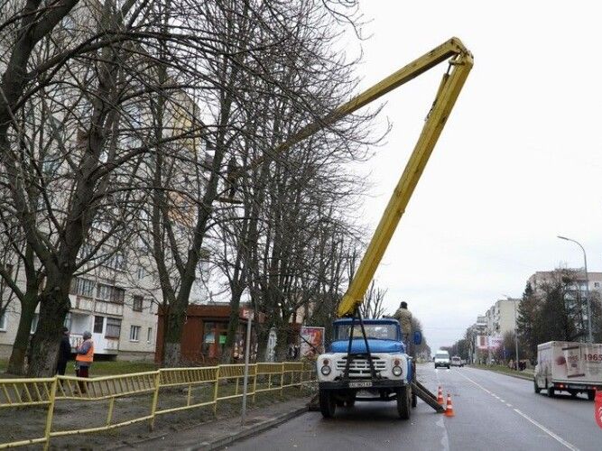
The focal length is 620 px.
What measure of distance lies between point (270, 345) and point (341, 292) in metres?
9.21

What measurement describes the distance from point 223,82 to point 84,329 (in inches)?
1802

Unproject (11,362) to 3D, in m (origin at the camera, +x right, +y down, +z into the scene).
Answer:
(-10.10, 4.77, 21.84)

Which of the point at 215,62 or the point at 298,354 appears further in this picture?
the point at 298,354

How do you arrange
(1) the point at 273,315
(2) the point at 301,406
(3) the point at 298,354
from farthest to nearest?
1. (3) the point at 298,354
2. (1) the point at 273,315
3. (2) the point at 301,406

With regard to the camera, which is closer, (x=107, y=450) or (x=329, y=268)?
(x=107, y=450)

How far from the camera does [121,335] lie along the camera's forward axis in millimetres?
54534

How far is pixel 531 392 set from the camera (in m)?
31.1

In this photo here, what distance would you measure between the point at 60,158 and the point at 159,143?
2421 mm

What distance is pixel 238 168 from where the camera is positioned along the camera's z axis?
11.4 m

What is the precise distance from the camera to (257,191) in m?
12.1

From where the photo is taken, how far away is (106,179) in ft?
44.9

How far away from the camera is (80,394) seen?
30.6 feet

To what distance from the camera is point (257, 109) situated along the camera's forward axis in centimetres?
930

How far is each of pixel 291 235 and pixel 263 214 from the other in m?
1.87

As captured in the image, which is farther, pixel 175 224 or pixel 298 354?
pixel 298 354

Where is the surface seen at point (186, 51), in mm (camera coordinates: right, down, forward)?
(-1659, -2516, 9039)

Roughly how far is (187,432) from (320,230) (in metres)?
6.69

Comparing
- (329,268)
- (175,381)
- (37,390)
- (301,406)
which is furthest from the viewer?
(329,268)

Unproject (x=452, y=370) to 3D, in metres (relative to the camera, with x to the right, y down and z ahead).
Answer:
(18.60, 17.77, 76.13)

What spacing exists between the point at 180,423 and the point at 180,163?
17.6 feet

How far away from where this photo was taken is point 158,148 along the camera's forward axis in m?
10.2

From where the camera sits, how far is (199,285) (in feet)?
64.2
